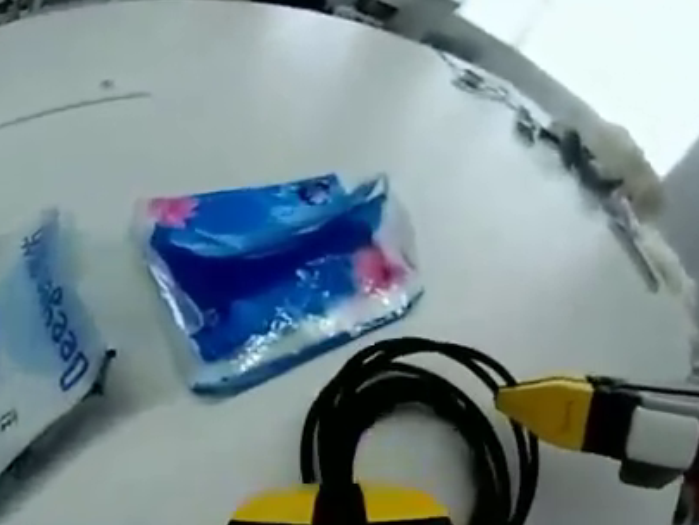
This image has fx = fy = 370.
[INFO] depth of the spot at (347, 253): 19.6 centimetres.
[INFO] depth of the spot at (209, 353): 13.1 centimetres.
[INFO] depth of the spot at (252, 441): 12.3 centimetres.
